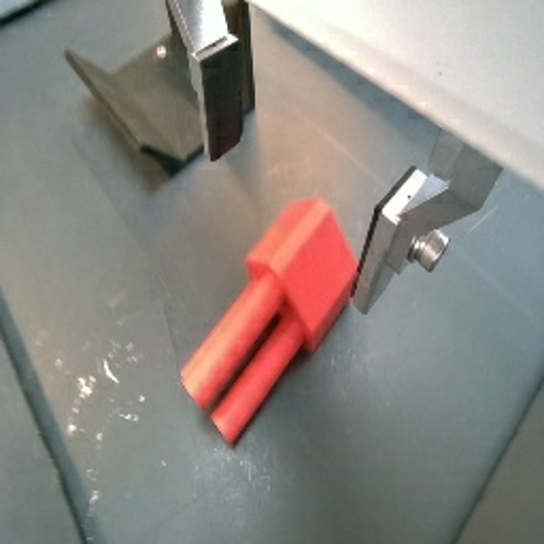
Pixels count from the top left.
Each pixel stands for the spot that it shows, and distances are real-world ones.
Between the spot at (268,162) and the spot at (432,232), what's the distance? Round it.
7 inches
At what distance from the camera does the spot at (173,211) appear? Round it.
10 inches
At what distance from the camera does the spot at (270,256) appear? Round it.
7 inches
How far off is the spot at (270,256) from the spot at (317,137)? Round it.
5 inches
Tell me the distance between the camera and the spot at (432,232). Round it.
4 inches
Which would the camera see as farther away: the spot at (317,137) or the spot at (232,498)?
the spot at (317,137)
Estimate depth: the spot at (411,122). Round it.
11 inches
